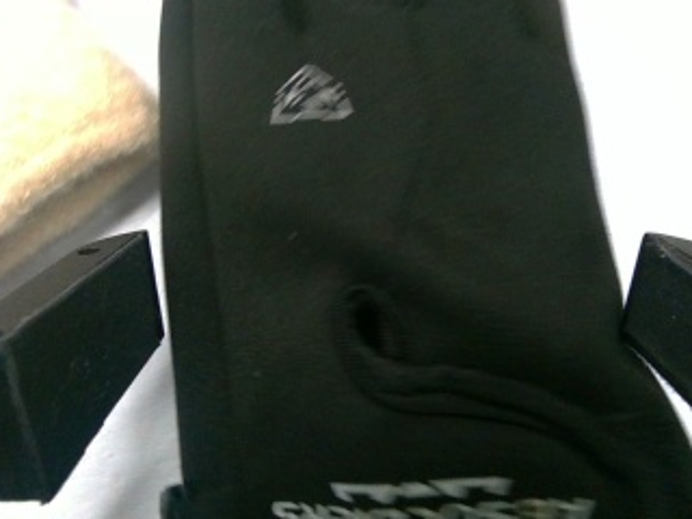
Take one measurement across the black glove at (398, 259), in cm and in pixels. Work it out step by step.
Physical size ≈ 9.7 cm
Edges: (165, 259), (613, 259)
Size in pixels = 613 - 165 = 448 px
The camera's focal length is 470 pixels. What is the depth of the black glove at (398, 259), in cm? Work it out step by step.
Distance from the camera = focal length · physical size / size in pixels = 470 · 9.7 / 448 = 10.2 cm
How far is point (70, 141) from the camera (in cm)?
10.1
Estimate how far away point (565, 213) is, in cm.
11.0
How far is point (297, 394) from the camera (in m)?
0.091
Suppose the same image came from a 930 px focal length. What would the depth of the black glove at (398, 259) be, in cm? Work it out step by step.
Distance from the camera = focal length · physical size / size in pixels = 930 · 9.7 / 448 = 20.1 cm
